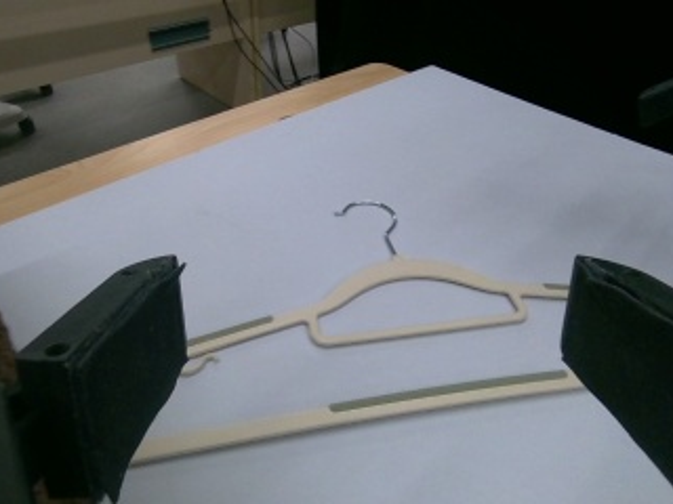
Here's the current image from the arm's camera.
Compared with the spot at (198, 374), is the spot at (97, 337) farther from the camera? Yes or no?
No.

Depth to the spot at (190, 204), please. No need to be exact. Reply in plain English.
Looks like 16 inches.

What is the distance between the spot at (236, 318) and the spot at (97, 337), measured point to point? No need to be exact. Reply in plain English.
Around 10 inches.

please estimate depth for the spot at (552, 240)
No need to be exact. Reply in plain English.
15 inches or so.

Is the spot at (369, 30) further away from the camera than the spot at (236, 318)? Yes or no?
Yes.

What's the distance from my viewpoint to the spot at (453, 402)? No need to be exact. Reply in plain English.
Roughly 11 inches from the viewpoint.

